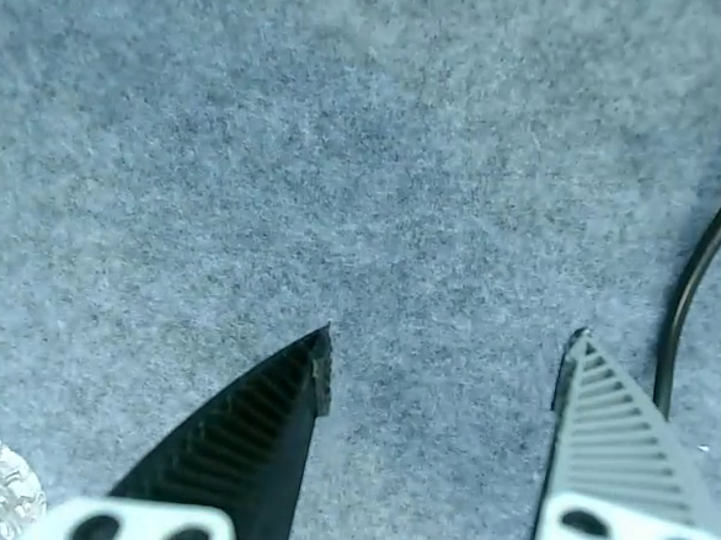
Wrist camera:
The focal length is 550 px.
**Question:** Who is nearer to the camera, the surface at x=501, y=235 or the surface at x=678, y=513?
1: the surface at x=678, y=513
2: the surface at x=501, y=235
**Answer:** 1

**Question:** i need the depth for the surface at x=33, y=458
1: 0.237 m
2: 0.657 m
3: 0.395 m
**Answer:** 1

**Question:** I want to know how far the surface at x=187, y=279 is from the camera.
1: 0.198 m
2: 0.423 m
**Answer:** 1

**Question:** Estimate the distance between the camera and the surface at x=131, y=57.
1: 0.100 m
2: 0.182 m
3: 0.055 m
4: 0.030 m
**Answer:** 2

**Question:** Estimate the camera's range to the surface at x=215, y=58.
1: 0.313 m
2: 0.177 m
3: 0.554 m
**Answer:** 2

